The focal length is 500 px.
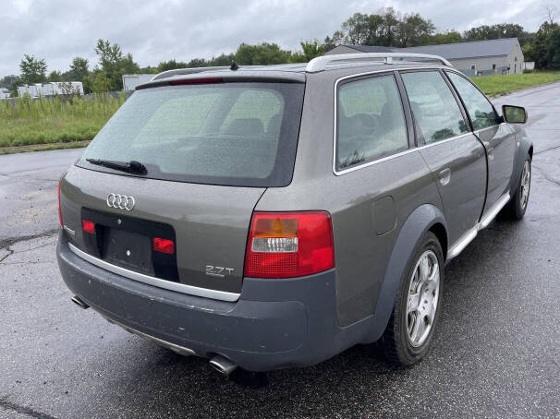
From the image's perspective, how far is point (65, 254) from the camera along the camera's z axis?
292 cm

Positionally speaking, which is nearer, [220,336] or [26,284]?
[220,336]

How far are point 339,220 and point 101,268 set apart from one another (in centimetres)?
133

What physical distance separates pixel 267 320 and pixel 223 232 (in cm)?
42

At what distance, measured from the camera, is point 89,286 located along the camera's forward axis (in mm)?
2669

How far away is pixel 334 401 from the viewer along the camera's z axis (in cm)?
263

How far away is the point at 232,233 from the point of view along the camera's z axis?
2134 millimetres

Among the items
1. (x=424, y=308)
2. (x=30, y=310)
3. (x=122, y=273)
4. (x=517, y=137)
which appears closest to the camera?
(x=122, y=273)

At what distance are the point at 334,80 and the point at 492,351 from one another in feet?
6.22

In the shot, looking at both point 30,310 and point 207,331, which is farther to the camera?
point 30,310

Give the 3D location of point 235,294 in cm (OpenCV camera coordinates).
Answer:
(-19, 37, 216)

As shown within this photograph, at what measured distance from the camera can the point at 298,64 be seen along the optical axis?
2.85 m

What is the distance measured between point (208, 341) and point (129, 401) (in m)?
0.82

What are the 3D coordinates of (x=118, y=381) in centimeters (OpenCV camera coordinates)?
(-93, 99, 288)

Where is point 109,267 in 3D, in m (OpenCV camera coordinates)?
(-0.89, 0.30, 2.60)

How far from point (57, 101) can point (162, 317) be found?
66.4ft

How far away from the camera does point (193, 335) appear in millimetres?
2247

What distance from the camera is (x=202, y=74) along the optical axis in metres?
2.83

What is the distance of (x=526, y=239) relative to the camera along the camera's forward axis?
16.4 ft

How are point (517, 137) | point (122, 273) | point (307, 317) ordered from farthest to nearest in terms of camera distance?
1. point (517, 137)
2. point (122, 273)
3. point (307, 317)

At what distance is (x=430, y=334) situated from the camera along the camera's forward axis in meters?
3.07

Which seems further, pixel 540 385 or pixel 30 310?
pixel 30 310

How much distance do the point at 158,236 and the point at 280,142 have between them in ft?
2.36
